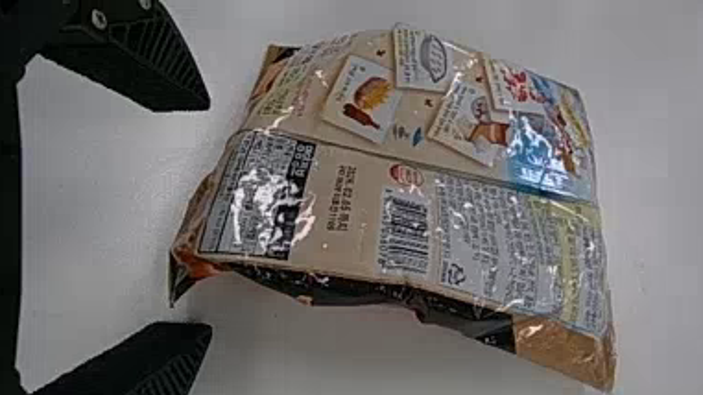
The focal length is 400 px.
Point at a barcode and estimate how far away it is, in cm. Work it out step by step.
Position in the image: (403, 248)
Opposite edges: (381, 232), (427, 232)
Span in the image = 427 - 381 = 46 px
True span ≈ 1.8 cm
Depth = focal length * true span / span in the image = 400 * 1.8 / 46 = 15.7 cm
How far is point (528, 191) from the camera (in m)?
0.179
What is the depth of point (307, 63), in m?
0.198
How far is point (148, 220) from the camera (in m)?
0.191
